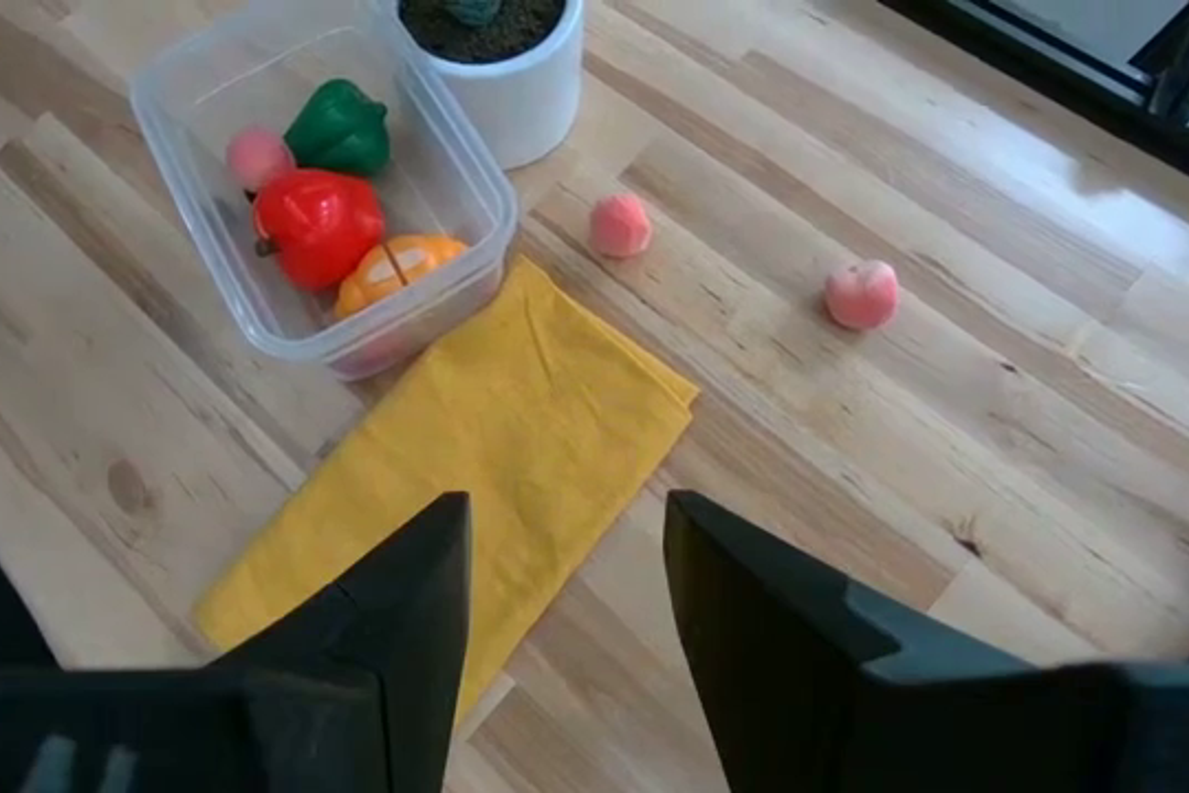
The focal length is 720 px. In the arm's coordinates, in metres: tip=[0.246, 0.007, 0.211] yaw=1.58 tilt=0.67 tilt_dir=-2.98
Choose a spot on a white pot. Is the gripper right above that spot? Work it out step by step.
White pot: pixel (507, 78)
Spot straight below the gripper: (594, 588)
Error right in the picture ~ -0.031 m
Error up in the picture ~ 0.220 m
Picture right, in the arm's axes = (cos(yaw), sin(yaw)) = (cos(1.58), sin(1.58)) = (-0.009, 1.000)
Picture up, in the arm's axes = (-sin(yaw), cos(yaw)) = (-1.000, -0.009)
Move = error right * picture right + error up * picture up = -0.031 * (-0.009, 1.000) + 0.220 * (-1.000, -0.009) = (-0.220, -0.033) m
Goal = tip + move = (0.246, 0.007) + (-0.220, -0.033) = (0.026, -0.026) m
Distance to move = sqrt((-0.220)**2 + (-0.033)**2) = 0.222 m
Lined up (within 0.02 m)? 0.222 >= 0.02, so no
